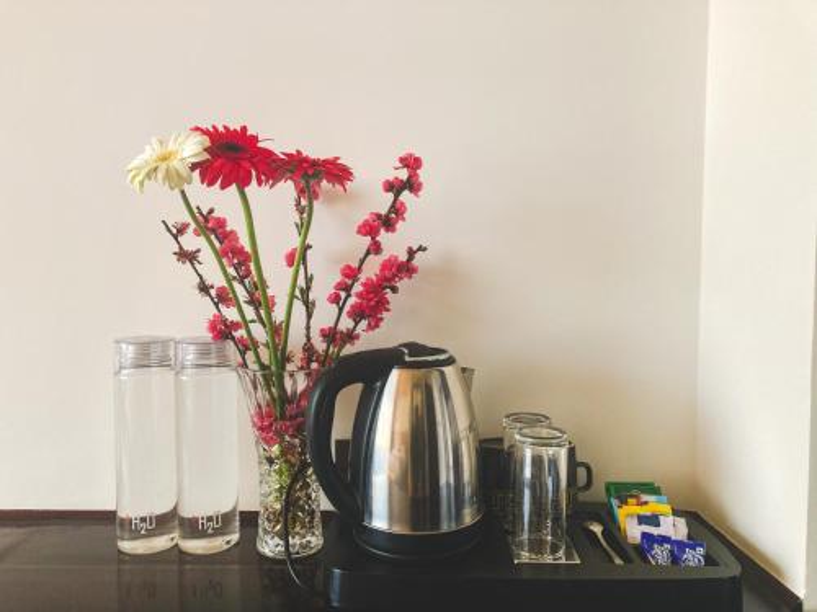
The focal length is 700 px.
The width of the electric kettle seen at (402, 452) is 17 cm.
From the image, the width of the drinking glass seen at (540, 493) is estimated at 6 cm.
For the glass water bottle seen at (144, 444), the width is 7 cm.
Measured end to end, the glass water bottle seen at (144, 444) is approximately 27 cm.
